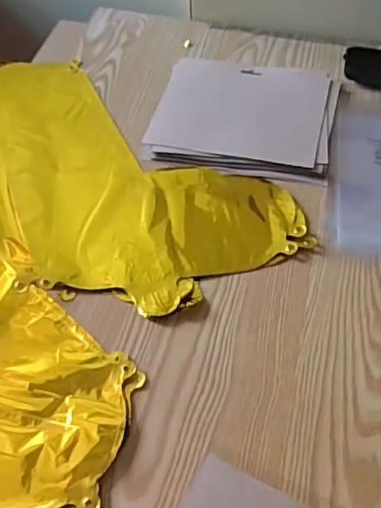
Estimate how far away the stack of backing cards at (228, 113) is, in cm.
62.1
